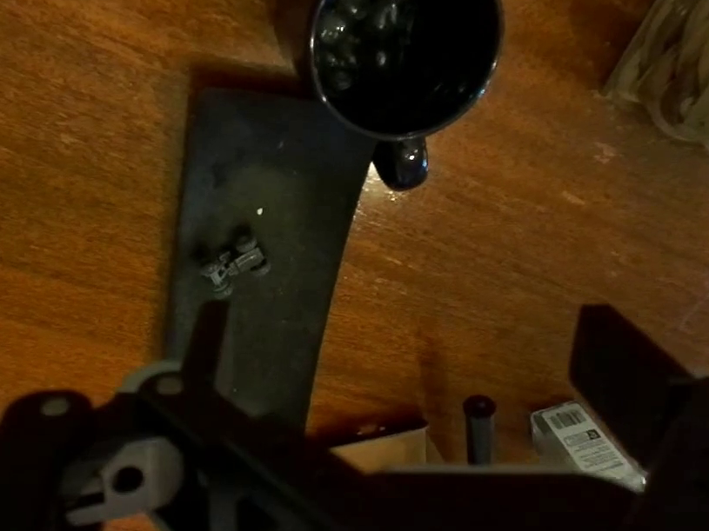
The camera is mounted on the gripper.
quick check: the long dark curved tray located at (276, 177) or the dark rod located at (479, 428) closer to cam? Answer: the long dark curved tray
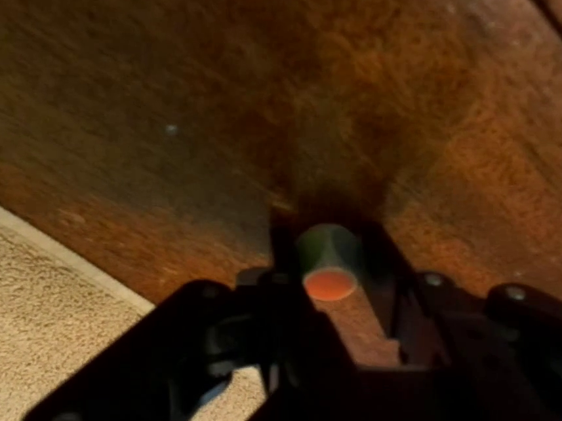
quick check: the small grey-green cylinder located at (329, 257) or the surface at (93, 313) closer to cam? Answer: the small grey-green cylinder located at (329, 257)
